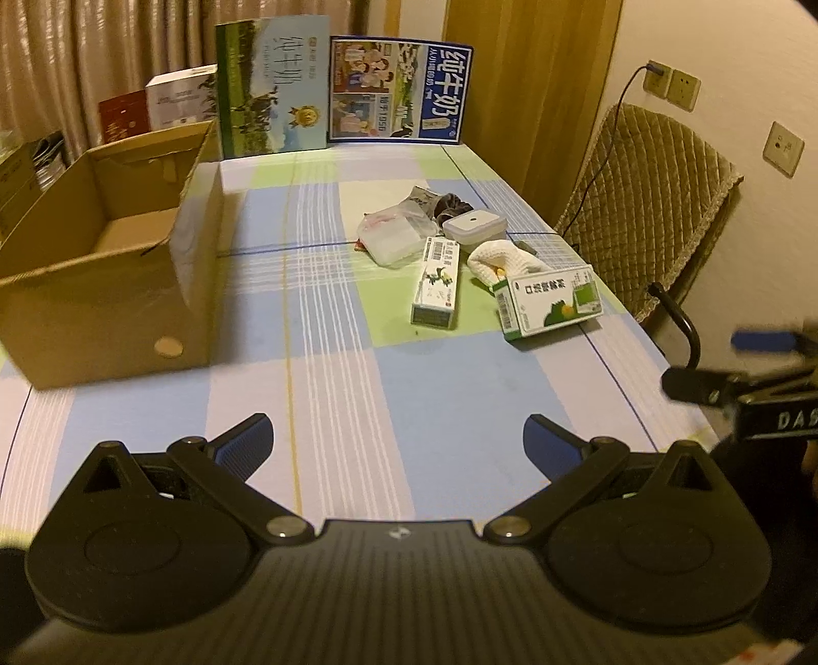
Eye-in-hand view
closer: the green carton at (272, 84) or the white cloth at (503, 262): white cloth
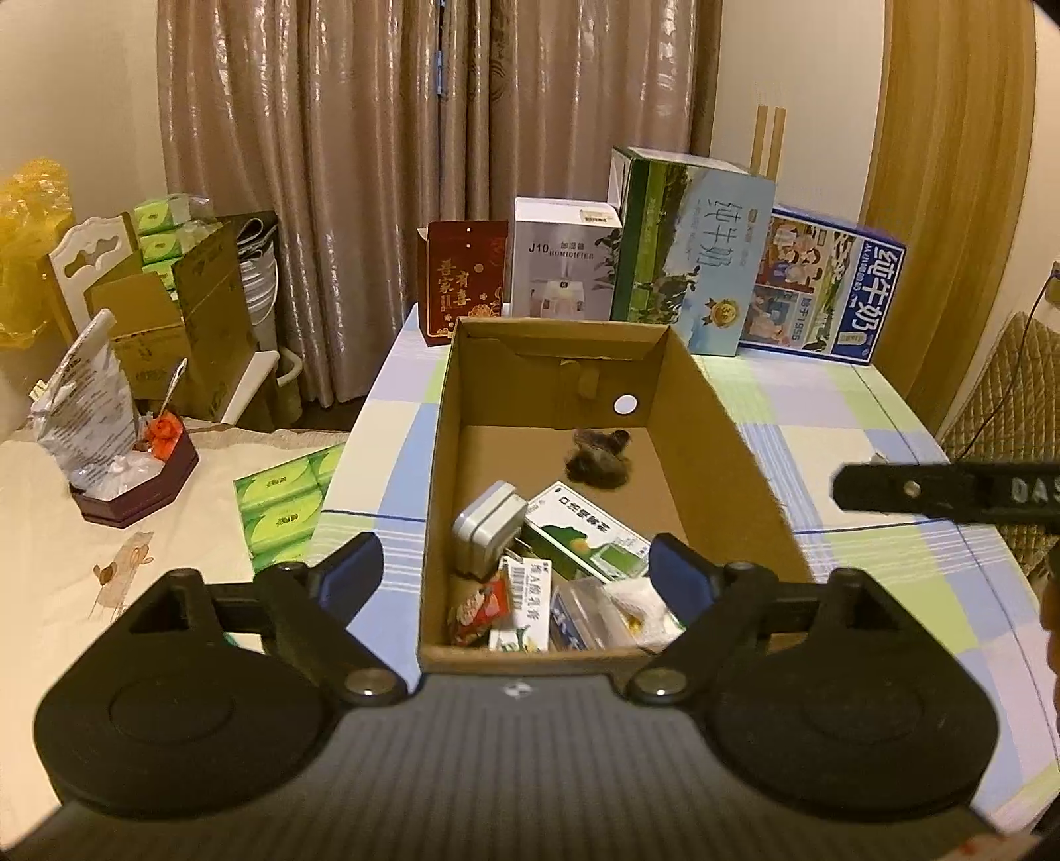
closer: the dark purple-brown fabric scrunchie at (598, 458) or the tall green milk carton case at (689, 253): dark purple-brown fabric scrunchie
